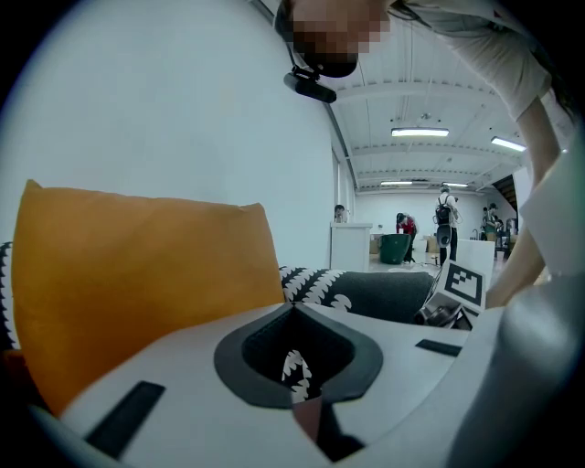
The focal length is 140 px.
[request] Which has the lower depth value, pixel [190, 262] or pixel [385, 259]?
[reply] Pixel [190, 262]
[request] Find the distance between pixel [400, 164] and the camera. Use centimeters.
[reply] 338.5 centimetres
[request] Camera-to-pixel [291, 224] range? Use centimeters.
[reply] 90.4 centimetres
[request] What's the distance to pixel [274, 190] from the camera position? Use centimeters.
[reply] 74.7 centimetres
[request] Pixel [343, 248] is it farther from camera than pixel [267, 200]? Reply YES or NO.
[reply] YES
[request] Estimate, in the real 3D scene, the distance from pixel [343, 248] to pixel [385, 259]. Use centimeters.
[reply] 183.0 centimetres
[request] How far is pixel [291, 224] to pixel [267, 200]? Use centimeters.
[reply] 26.4 centimetres
